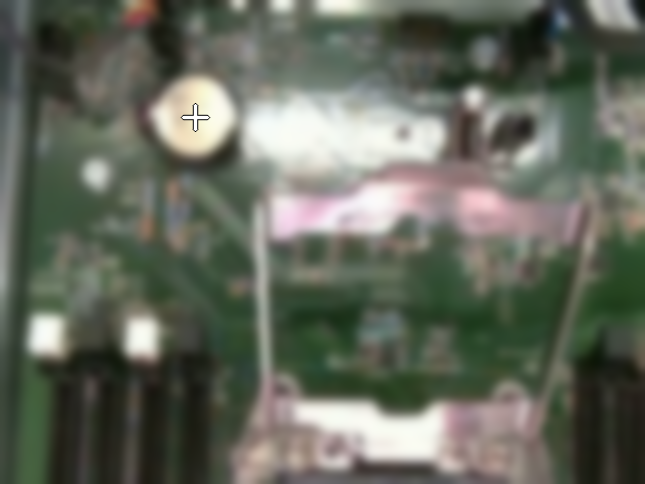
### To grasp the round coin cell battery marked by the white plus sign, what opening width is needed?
2.3 centimetres.

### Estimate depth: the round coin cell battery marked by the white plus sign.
16.3 centimetres.

